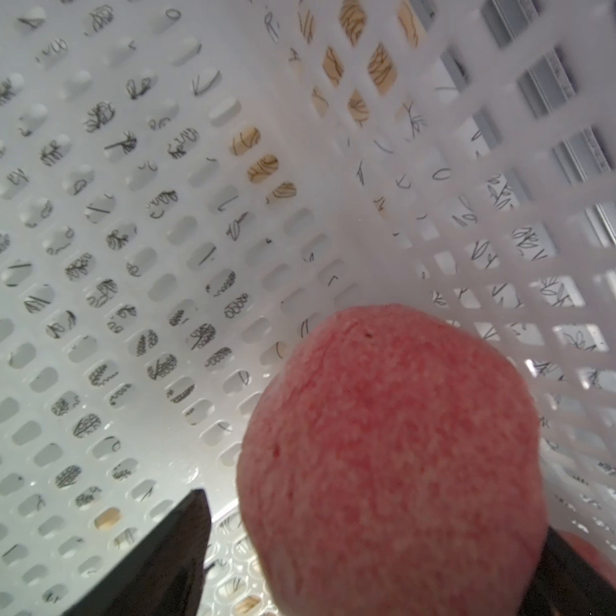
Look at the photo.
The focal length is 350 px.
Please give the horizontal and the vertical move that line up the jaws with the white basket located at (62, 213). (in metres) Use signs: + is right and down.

[-0.090, -0.065]

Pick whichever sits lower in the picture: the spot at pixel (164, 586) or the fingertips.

the spot at pixel (164, 586)

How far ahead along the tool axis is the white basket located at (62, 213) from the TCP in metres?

0.046

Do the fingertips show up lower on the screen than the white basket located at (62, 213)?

yes

